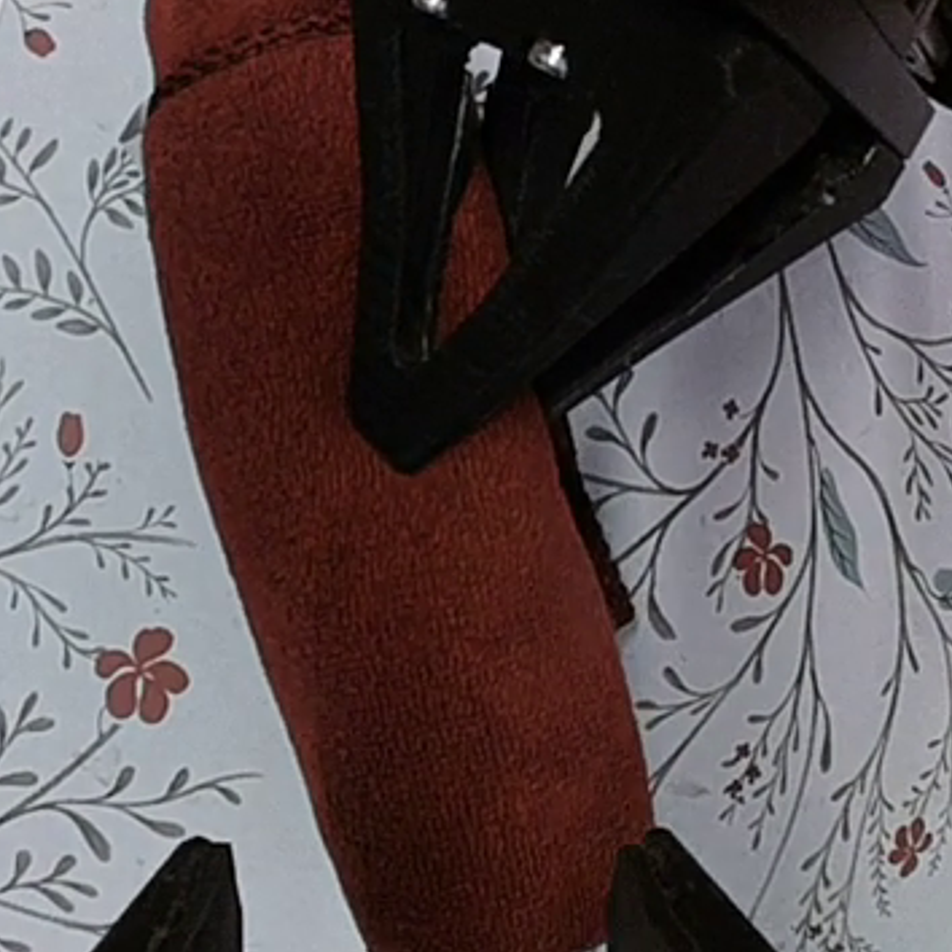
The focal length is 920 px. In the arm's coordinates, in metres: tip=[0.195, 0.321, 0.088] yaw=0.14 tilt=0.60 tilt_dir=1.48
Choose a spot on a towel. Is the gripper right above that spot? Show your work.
Towel: at (437, 627)
Spot straight below the gripper: (396, 812)
Gap right in the image ≈ 0.006 m
Gap up in the image ≈ 0.026 m
Image right, in the arm's axes = (cos(yaw), sin(yaw)) = (cos(0.14), sin(0.14)) = (0.990, 0.140)
Image up, in the arm's axes = (-sin(yaw), cos(yaw)) = (-0.140, 0.990)
Move = gap right × image right + gap up × image up = 0.006 × (0.990, 0.140) + 0.026 × (-0.140, 0.990) = (0.002, 0.027) m
Goal = tip + move = (0.195, 0.321) + (0.002, 0.027) = (0.197, 0.348) m
Length of the move = √(0.002² + 0.027²) = 0.027 m
Lined up (within 0.02 m)? 0.027 ≥ 0.02, so no
